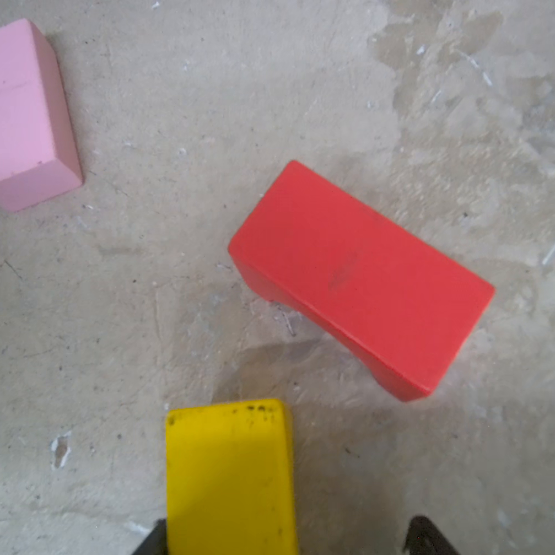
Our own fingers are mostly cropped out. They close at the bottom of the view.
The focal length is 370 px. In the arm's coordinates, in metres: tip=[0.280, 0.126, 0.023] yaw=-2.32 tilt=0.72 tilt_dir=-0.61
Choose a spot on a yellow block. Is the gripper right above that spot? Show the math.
Yellow block: pixel (233, 515)
Going straight down, the gripper lands at: (287, 542)
Error right in the picture: about -0.010 m
Error up in the picture: about 0.009 m
Picture right, in the arm's axes = (cos(yaw), sin(yaw)) = (cos(-2.32), sin(-2.32)) = (-0.681, -0.732)
Picture up, in the arm's axes = (-sin(yaw), cos(yaw)) = (0.732, -0.681)
Move = error right * picture right + error up * picture up = -0.010 * (-0.681, -0.732) + 0.009 * (0.732, -0.681) = (0.013, 0.001) m
Target = tip + move = (0.280, 0.126) + (0.013, 0.001) = (0.293, 0.127) m
Length of the move = sqrt(0.013^2 + 0.001^2) = 0.013 m
Lined up (within 0.02 m)? 0.013 < 0.02, so yes
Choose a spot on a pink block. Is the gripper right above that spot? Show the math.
Pink block: pixel (15, 114)
Going straight down, the gripper lands at: (287, 542)
Error right in the picture: about -0.094 m
Error up in the picture: about 0.124 m
Picture right, in the arm's axes = (cos(yaw), sin(yaw)) = (cos(-2.32), sin(-2.32)) = (-0.681, -0.732)
Picture up, in the arm's axes = (-sin(yaw), cos(yaw)) = (0.732, -0.681)
Move = error right * picture right + error up * picture up = -0.094 * (-0.681, -0.732) + 0.124 * (0.732, -0.681) = (0.155, -0.016) m
Target = tip + move = (0.280, 0.126) + (0.155, -0.016) = (0.435, 0.110) m
Length of the move = sqrt(0.155^2 + (-0.016)^2) = 0.156 m
Lined up (within 0.02 m)? 0.156 >= 0.02, so no
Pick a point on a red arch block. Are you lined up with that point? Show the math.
Red arch block: pixel (359, 275)
Going straight down, the gripper lands at: (287, 542)
Error right in the picture: about 0.020 m
Error up in the picture: about 0.059 m
Picture right, in the arm's axes = (cos(yaw), sin(yaw)) = (cos(-2.32), sin(-2.32)) = (-0.681, -0.732)
Picture up, in the arm's axes = (-sin(yaw), cos(yaw)) = (0.732, -0.681)
Move = error right * picture right + error up * picture up = 0.020 * (-0.681, -0.732) + 0.059 * (0.732, -0.681) = (0.030, -0.055) m
Target = tip + move = (0.280, 0.126) + (0.030, -0.055) = (0.310, 0.071) m
Length of the move = sqrt(0.030^2 + (-0.055)^2) = 0.063 m
Lined up (within 0.02 m)? 0.063 >= 0.02, so no
